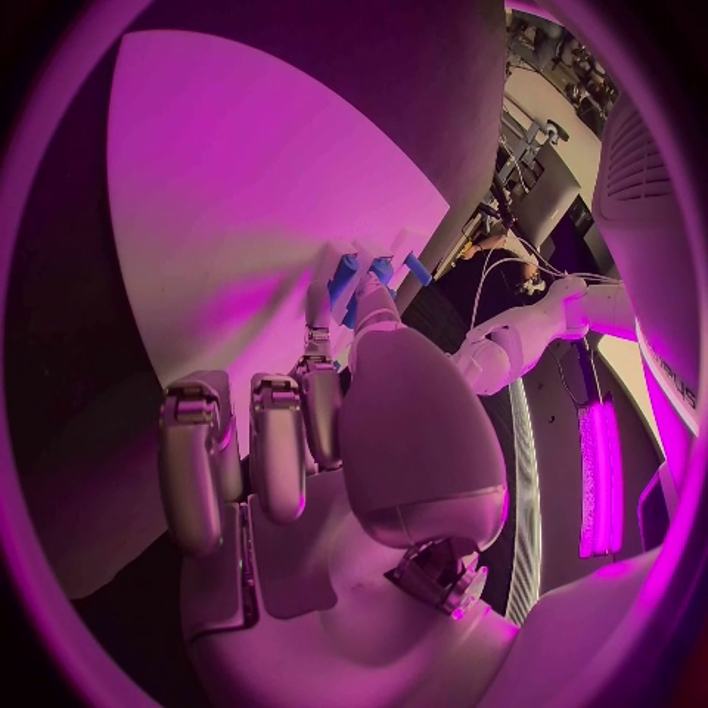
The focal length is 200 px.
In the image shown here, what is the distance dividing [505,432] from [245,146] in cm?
281.5

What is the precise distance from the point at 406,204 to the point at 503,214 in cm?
76.9

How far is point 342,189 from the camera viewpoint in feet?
0.323

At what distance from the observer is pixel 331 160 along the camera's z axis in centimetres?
7.8

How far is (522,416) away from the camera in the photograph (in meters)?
2.018

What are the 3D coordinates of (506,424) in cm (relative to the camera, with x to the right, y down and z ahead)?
(203.0, 72.9, 201.6)

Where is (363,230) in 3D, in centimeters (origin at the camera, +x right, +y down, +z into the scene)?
(1.2, -7.7, 14.4)

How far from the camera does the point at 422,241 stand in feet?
0.936

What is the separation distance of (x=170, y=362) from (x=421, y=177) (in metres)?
0.219

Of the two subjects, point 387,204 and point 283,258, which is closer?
point 283,258

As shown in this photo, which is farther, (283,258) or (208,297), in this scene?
(283,258)

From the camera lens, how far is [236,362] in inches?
5.04

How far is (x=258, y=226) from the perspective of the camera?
7.6 centimetres

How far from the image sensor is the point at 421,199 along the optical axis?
18.0 cm

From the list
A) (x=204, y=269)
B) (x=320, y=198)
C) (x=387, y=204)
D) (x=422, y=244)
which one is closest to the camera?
(x=204, y=269)

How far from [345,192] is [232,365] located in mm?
117

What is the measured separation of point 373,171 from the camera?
4.13 inches

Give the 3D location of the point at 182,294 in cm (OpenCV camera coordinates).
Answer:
(-6.9, -2.0, 6.4)

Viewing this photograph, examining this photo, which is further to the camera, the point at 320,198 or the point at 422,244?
the point at 422,244

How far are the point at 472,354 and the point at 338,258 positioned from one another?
1.003ft

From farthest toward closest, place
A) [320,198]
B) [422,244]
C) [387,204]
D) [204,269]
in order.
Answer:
[422,244] > [387,204] > [320,198] > [204,269]

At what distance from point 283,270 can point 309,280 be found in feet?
0.096

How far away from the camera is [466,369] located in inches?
12.08
